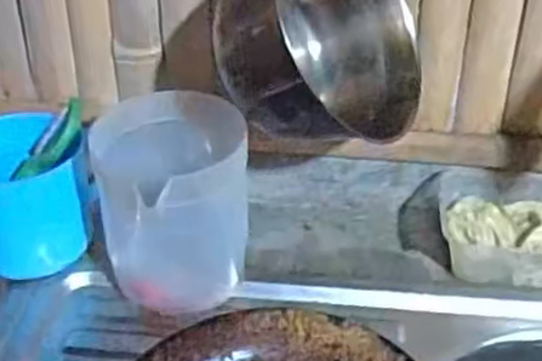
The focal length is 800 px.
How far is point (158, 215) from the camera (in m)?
0.634
